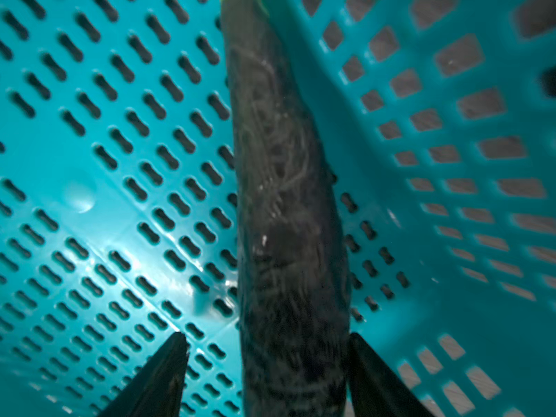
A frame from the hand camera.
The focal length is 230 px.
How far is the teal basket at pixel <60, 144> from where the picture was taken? 8.7 centimeters
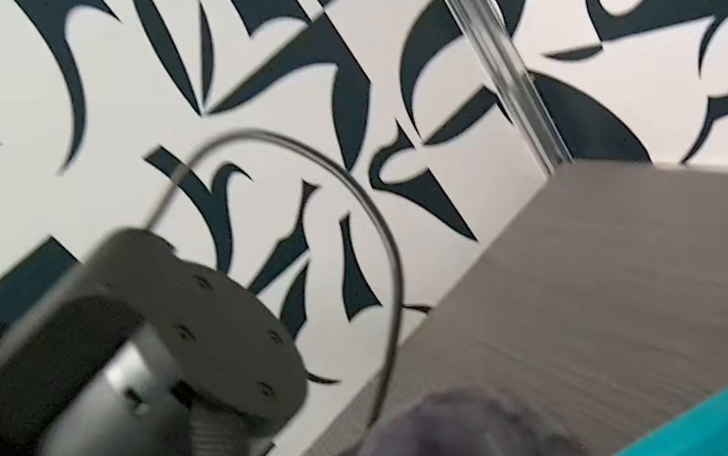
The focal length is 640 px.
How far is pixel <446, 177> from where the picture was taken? 76.2 centimeters
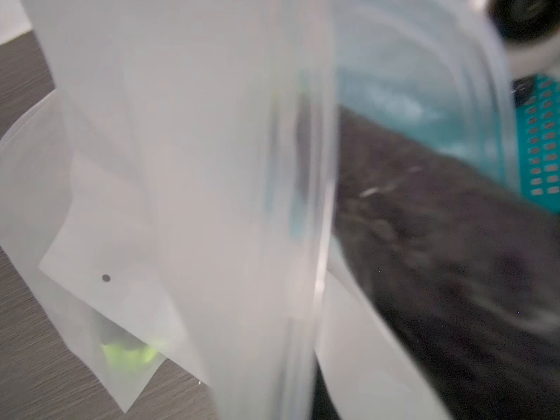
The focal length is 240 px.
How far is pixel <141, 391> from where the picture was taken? 27.3 centimeters
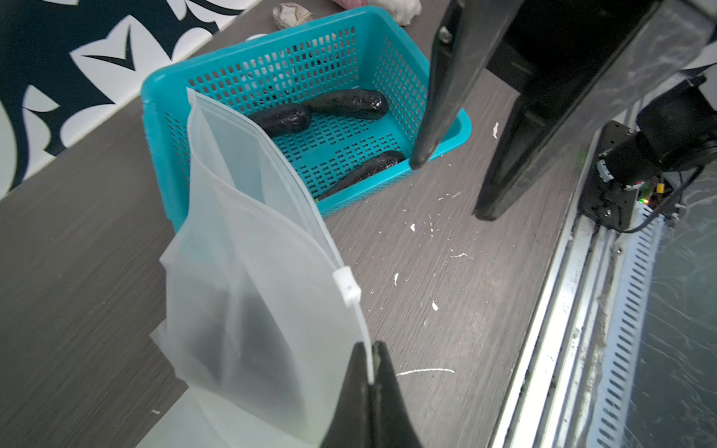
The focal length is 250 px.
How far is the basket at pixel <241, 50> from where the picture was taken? 33.4 centimeters
